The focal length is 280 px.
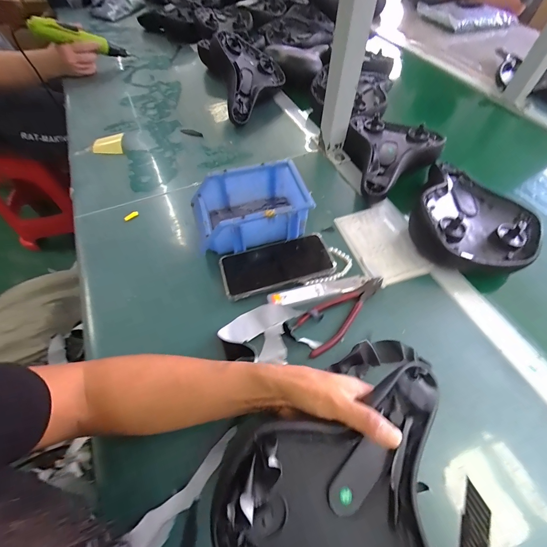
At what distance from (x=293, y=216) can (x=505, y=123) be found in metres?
0.845

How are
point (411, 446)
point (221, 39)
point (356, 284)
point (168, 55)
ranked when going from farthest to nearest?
point (168, 55) > point (221, 39) > point (356, 284) > point (411, 446)

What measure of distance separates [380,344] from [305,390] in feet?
0.493

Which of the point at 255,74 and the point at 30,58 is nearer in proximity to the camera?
the point at 255,74

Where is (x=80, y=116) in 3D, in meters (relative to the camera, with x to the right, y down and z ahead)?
(-0.527, -0.429, 0.778)

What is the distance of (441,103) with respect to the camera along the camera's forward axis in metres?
1.267

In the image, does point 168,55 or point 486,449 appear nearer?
point 486,449

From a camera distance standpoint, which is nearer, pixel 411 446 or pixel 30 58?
pixel 411 446

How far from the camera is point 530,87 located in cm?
72.4

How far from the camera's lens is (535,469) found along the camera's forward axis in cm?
30.6

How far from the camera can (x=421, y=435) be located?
10.40 inches

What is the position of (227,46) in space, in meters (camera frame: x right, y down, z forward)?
(-0.113, -0.558, 0.700)

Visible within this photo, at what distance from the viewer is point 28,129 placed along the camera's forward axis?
3.243ft

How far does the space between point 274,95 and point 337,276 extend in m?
0.596

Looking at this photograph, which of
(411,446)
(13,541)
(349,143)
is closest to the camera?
(13,541)

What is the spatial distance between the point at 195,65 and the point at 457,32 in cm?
102.6

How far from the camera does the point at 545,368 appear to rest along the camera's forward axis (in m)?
0.359

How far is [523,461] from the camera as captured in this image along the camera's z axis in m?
0.310

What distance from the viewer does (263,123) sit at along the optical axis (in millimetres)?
688

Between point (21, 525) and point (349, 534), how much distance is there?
0.229 meters

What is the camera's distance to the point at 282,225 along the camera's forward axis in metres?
0.441

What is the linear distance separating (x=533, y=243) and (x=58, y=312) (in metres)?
1.112

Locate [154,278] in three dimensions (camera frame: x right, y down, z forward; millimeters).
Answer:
(-218, 9, 522)
